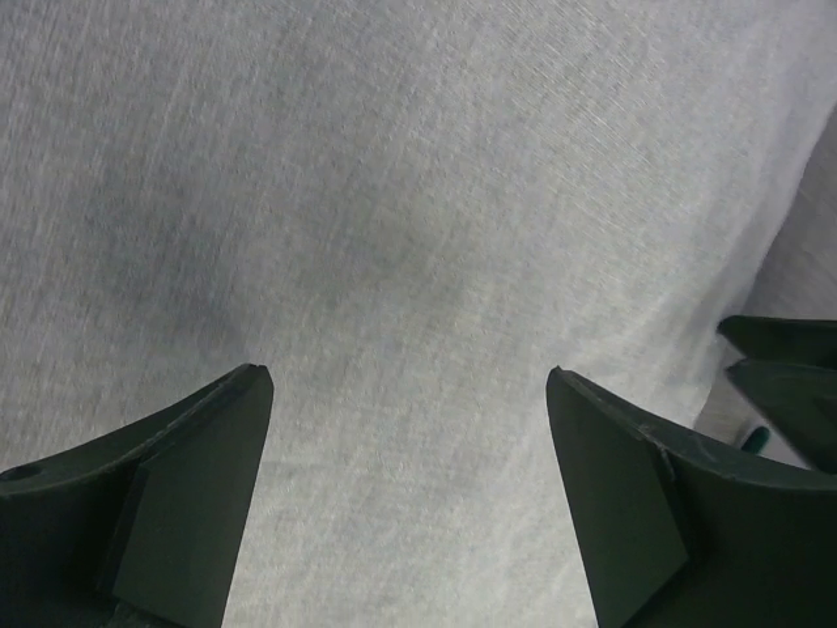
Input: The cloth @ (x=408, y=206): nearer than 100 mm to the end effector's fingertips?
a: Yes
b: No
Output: a
